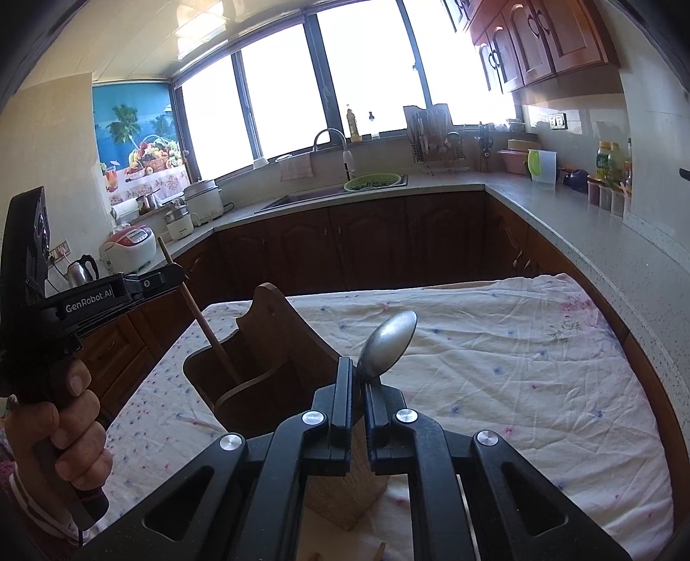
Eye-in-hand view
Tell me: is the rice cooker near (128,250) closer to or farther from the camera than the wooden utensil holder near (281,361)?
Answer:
farther
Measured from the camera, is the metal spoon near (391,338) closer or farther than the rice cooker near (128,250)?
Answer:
closer
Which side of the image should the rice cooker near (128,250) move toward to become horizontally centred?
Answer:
right
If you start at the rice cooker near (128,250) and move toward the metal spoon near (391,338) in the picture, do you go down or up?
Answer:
down
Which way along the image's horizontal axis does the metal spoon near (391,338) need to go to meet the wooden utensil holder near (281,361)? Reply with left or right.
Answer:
left
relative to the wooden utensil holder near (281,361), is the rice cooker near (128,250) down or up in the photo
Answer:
up
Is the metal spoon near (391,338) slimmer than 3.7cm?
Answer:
Yes
